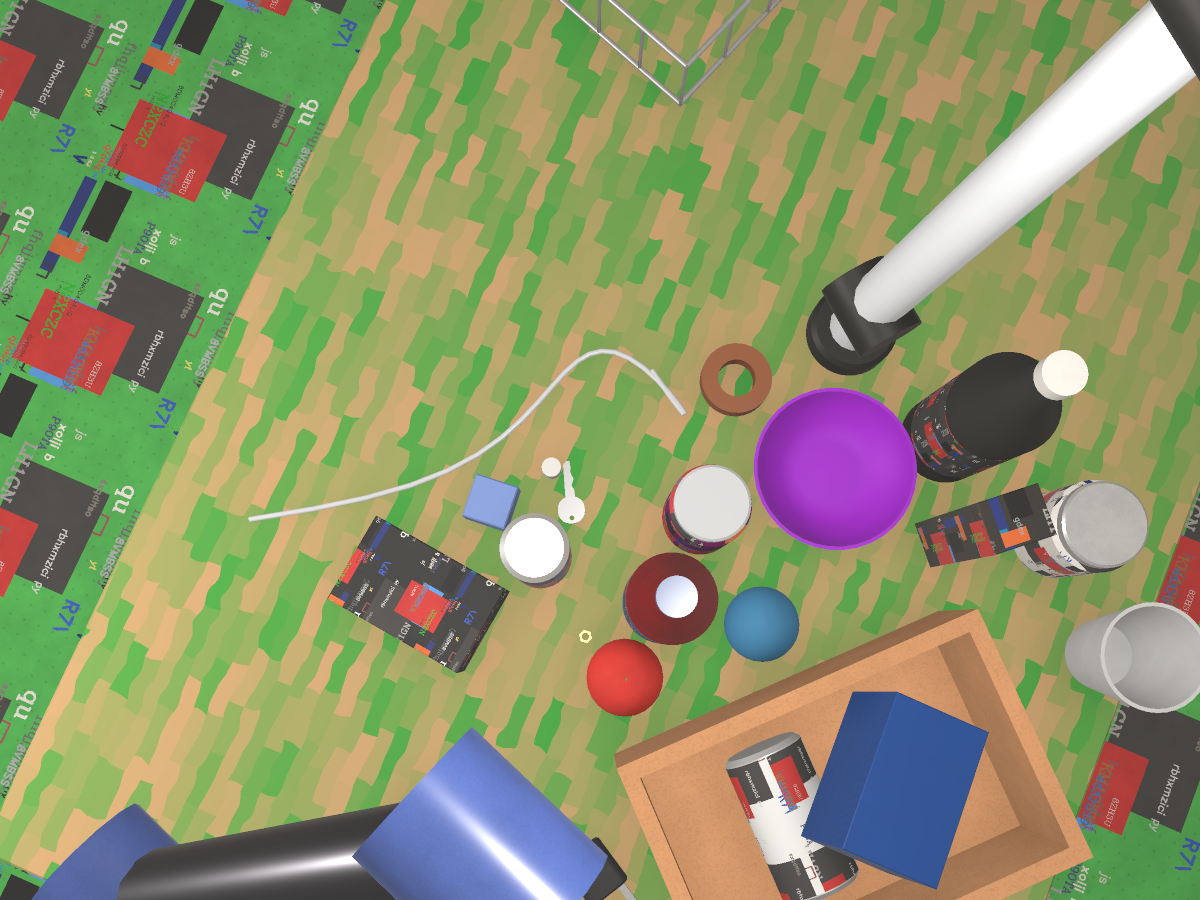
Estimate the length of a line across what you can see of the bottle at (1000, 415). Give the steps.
Real size: about 7.3 cm
Endpoints: (978, 362), (1017, 456)
Apparent size = sqrt((1017 - 978)^2 + (456 - 362)^2) = 102 px
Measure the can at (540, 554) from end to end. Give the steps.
Real size: about 5.7 cm
Endpoints: (510, 523), (563, 577)
Apparent size = sqrt((563 - 510)^2 + (577 - 523)^2) = 76 px
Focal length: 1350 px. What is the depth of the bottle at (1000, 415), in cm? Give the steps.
Distance = focal length * real size / apparent size = 1350 * 7.3 / 102 = 96.6 cm
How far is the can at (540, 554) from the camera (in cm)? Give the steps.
Distance = focal length * real size / apparent size = 1350 * 5.7 / 76 = 101.2 cm
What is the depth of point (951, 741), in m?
0.996
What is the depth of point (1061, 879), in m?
1.796
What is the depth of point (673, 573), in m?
0.995
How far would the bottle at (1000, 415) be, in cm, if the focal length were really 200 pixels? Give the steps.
Distance = focal length * real size / apparent size = 200 * 7.3 / 102 = 14.3 cm
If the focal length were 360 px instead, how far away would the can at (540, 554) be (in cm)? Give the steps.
Distance = focal length * real size / apparent size = 360 * 5.7 / 76 = 27.0 cm
